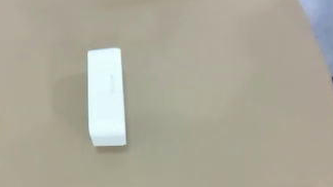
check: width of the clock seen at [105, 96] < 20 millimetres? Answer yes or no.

no

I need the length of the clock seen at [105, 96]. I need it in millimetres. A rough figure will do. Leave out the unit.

140

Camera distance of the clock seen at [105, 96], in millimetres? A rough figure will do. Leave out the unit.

504

